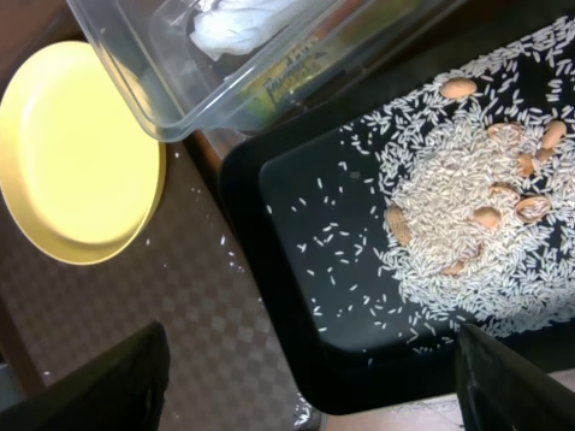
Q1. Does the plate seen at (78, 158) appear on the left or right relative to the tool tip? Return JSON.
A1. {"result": "left"}

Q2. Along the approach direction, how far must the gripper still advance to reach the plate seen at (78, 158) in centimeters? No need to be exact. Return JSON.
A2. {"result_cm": 26}

